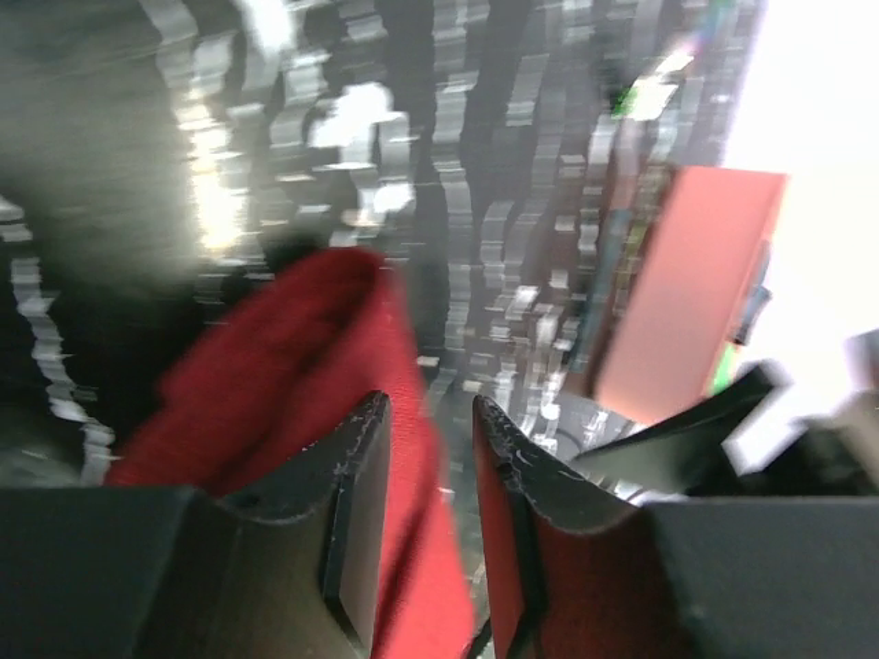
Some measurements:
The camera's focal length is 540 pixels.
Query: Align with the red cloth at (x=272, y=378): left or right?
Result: Left.
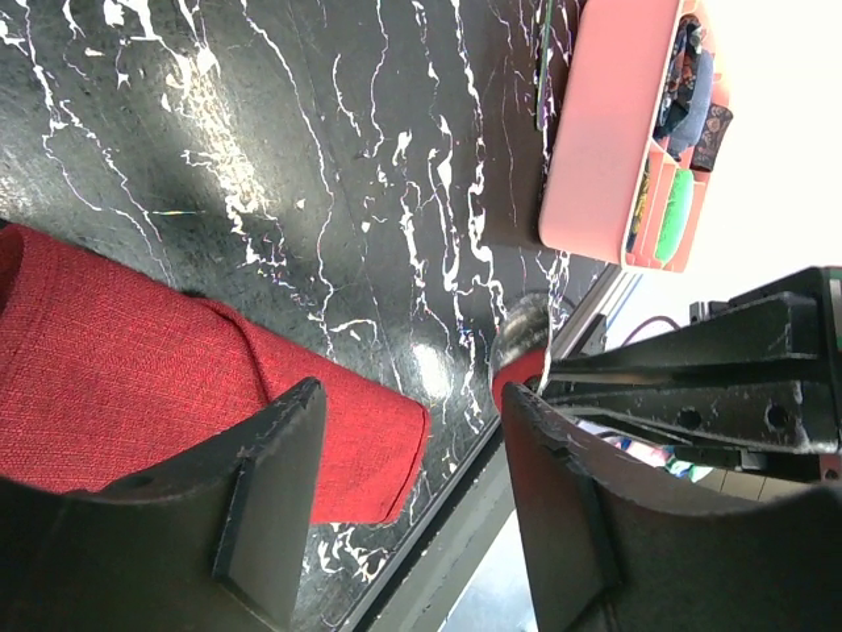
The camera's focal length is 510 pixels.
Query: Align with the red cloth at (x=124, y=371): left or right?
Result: Left.
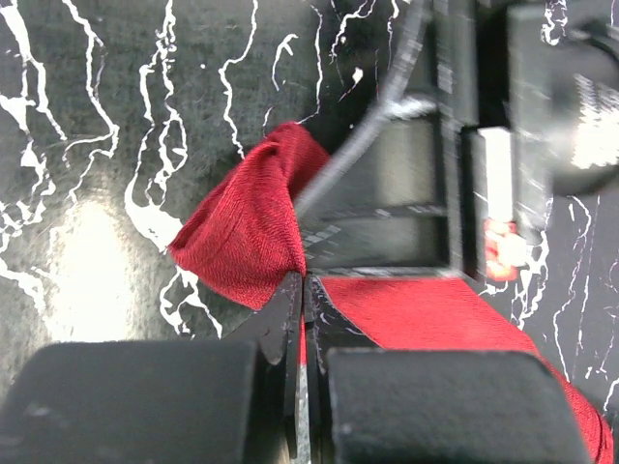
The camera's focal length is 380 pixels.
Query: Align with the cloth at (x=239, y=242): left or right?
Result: Left.
